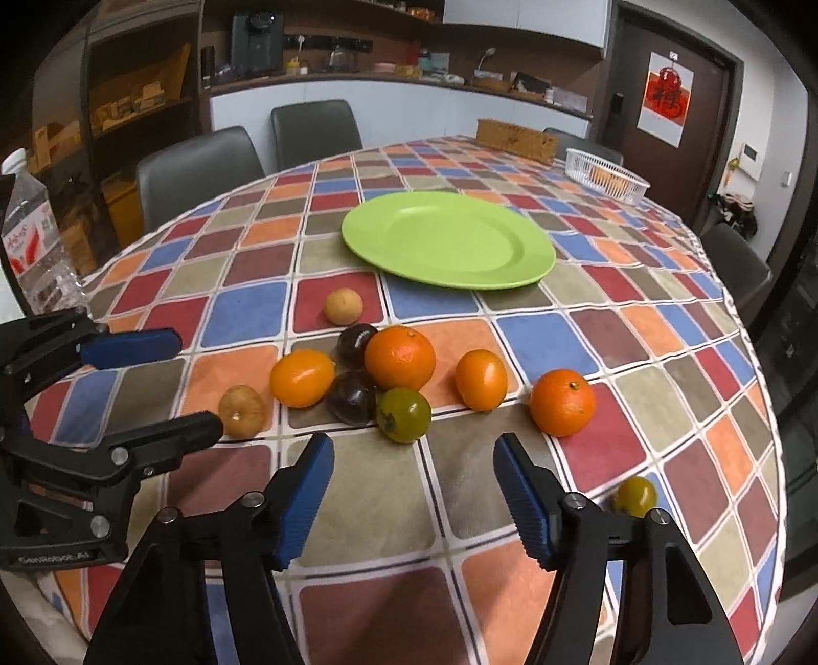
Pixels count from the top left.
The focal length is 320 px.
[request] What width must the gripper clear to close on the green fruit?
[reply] 2.8 centimetres
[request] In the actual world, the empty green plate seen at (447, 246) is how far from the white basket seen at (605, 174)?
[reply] 61.8 centimetres
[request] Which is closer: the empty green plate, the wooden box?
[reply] the empty green plate
